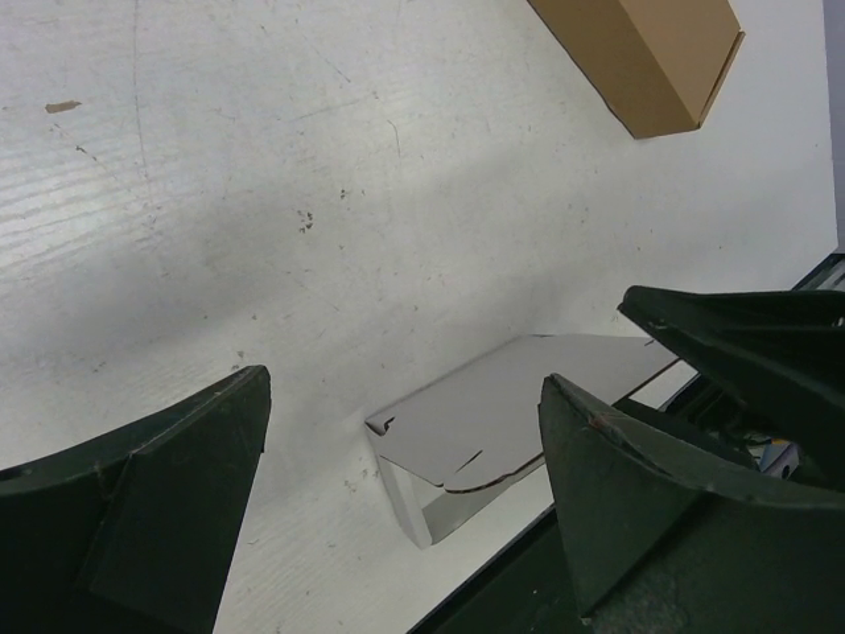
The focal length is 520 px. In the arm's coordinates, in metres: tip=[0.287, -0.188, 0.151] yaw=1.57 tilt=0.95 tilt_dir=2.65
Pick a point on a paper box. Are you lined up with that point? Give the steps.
Paper box: at (456, 441)
Where the gripper would land if lowered straight down: (265, 336)
Offset right in the picture ~ 0.061 m
Offset up in the picture ~ -0.043 m
Picture right, in the arm's axes = (cos(yaw), sin(yaw)) = (cos(1.57), sin(1.57)) = (0.001, 1.000)
Picture up, in the arm's axes = (-sin(yaw), cos(yaw)) = (-1.000, 0.001)
Move = offset right * picture right + offset up * picture up = 0.061 * (0.001, 1.000) + (-0.043) * (-1.000, 0.001) = (0.043, 0.061) m
Target = tip + move = (0.287, -0.188) + (0.043, 0.061) = (0.330, -0.127) m
Distance to move = sqrt(0.043**2 + 0.061**2) = 0.075 m
Lined up (within 0.02 m)? 0.075 >= 0.02, so no
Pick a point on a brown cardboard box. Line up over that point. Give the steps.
Brown cardboard box: at (655, 56)
Where the gripper would land if lowered straight down: (265, 336)
Offset right in the picture ~ 0.233 m
Offset up in the picture ~ 0.171 m
Picture right, in the arm's axes = (cos(yaw), sin(yaw)) = (cos(1.57), sin(1.57)) = (0.001, 1.000)
Picture up, in the arm's axes = (-sin(yaw), cos(yaw)) = (-1.000, 0.001)
Move = offset right * picture right + offset up * picture up = 0.233 * (0.001, 1.000) + 0.171 * (-1.000, 0.001) = (-0.171, 0.233) m
Target = tip + move = (0.287, -0.188) + (-0.171, 0.233) = (0.116, 0.045) m
Distance to move = sqrt((-0.171)**2 + 0.233**2) = 0.289 m
Lined up already (within 0.02 m)? 0.289 >= 0.02, so no
